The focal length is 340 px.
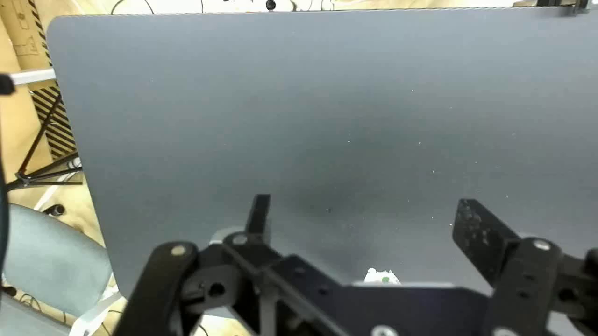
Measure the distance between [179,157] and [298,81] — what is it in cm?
29.1

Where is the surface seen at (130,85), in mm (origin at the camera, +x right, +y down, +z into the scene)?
(-320, -158, 644)

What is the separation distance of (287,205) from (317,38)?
1.057ft

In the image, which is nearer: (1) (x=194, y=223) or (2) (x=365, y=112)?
(2) (x=365, y=112)

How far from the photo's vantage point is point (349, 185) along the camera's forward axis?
64.8 centimetres

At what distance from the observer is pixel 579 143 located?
546 mm

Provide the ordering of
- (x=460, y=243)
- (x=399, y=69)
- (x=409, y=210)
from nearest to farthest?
(x=460, y=243)
(x=399, y=69)
(x=409, y=210)

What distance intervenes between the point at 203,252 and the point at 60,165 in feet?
5.733

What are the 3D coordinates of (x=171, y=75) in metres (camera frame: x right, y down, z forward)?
(-0.235, -0.170, 0.621)

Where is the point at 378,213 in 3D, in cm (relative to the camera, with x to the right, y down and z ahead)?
(15.0, 8.6, 66.3)

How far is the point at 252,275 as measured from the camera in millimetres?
98

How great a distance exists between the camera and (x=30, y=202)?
6.208 ft

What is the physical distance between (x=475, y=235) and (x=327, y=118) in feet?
1.565

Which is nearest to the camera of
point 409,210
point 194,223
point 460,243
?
point 460,243

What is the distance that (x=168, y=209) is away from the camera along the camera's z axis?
0.753m

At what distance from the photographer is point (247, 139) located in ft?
2.124

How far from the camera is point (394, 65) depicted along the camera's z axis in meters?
0.546

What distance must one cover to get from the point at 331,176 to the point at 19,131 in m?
1.836

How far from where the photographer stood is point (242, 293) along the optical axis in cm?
11.7

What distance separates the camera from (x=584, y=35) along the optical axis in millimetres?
487

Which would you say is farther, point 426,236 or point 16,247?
point 16,247

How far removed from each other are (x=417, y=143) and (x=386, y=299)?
0.539 m

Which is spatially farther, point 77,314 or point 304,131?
point 77,314
